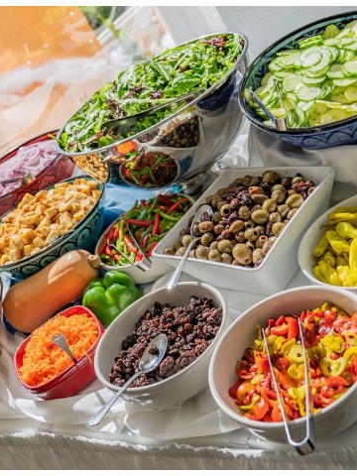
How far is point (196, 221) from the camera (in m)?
1.25
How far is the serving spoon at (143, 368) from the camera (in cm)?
107.0
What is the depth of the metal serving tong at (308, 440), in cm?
82.5
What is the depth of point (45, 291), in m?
1.45
